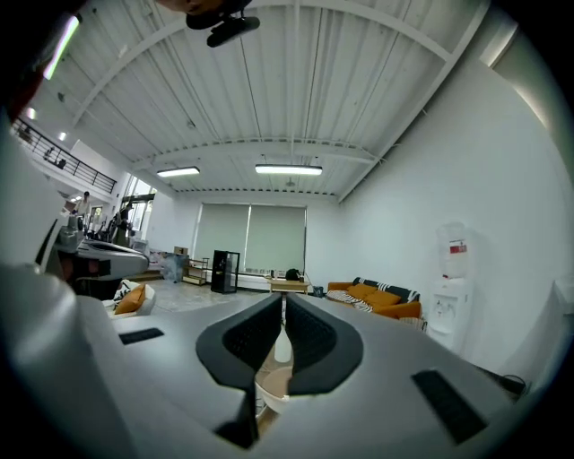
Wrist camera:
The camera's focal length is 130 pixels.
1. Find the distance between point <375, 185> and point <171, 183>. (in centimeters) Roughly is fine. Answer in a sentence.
The real-world distance between point <375, 185> and point <171, 183> is approximately 556 centimeters.
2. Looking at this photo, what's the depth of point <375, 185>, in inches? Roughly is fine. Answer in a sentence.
Seen from the camera, point <375, 185> lies at a depth of 88 inches.
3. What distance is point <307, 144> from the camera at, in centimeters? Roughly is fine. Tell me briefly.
Point <307, 144> lies at roughly 206 centimeters from the camera.
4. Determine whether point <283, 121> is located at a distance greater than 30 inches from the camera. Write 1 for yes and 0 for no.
1
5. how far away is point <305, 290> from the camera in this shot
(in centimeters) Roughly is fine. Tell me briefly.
Along the camera's viewing axis, point <305, 290> is 280 centimeters out.
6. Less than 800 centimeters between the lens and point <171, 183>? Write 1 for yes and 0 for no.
1
